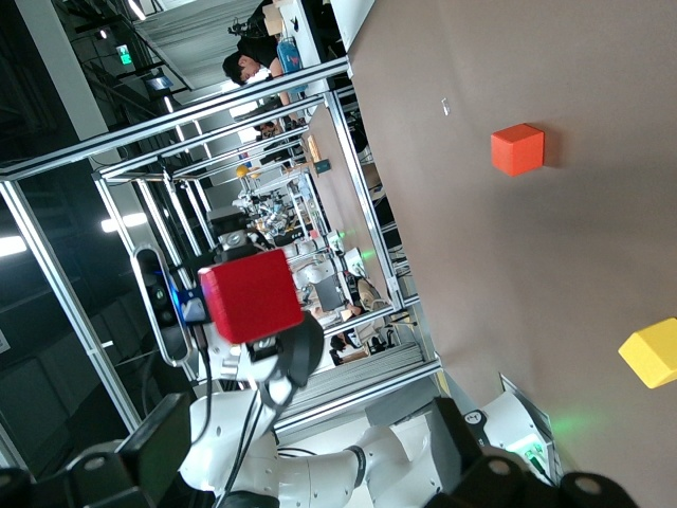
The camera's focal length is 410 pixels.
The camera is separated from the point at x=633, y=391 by 22 in.
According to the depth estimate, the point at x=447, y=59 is 28 in from the camera.
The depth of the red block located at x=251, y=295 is 11 in.
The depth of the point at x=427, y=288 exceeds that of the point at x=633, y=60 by 42 in.
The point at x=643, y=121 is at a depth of 15 in.
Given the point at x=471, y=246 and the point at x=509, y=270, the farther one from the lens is the point at x=471, y=246.
